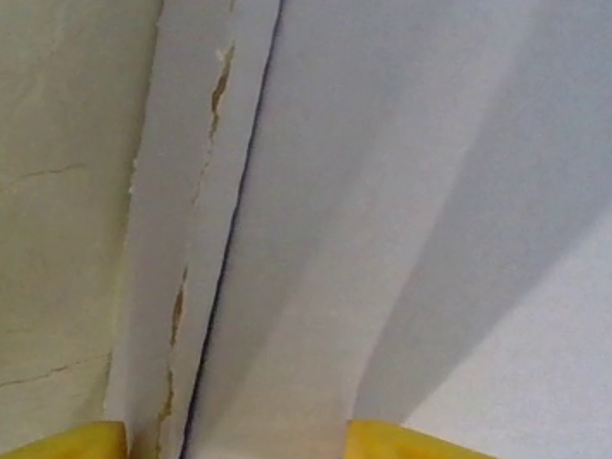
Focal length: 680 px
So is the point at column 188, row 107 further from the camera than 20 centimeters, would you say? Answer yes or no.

No

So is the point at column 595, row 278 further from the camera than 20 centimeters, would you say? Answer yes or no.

No

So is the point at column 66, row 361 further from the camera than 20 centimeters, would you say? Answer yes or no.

No

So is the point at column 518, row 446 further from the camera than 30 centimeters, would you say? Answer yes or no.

No

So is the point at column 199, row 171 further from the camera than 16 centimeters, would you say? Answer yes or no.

No

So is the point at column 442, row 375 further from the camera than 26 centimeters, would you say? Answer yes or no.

No

